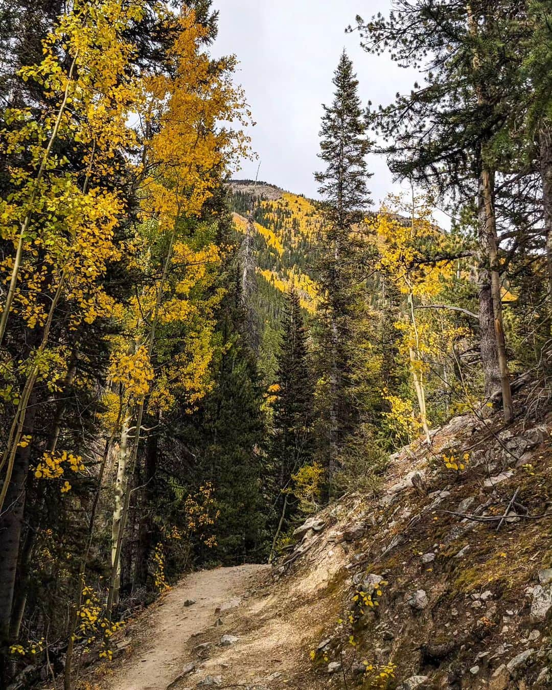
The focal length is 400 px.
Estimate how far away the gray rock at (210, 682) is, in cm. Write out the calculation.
Edges: (196, 683), (222, 680)
Physical span: about 34.3 cm
Apparent span = sqrt((222 - 196)^2 + (683 - 680)^2) = 26 px
Depth = focal length * physical span / apparent span = 400 * 34.3 / 26 = 527.7 cm
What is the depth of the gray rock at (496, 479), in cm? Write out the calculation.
Edges: (483, 485), (513, 473)
Physical span: about 42.5 cm
Apparent span = sqrt((513 - 483)^2 + (485 - 473)^2) = 32 px
Depth = focal length * physical span / apparent span = 400 * 42.5 / 32 = 531.2 cm
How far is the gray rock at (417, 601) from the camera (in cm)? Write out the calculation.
Edges: (418, 589), (418, 610)
Physical span: about 23.1 cm
Apparent span = 610 - 589 = 21 px
Depth = focal length * physical span / apparent span = 400 * 23.1 / 21 = 440.0 cm
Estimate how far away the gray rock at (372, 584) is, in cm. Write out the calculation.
Edges: (380, 575), (365, 590)
Physical span: about 29.0 cm
Apparent span = sqrt((380 - 365)^2 + (590 - 575)^2) = 21 px
Depth = focal length * physical span / apparent span = 400 * 29.0 / 21 = 552.4 cm
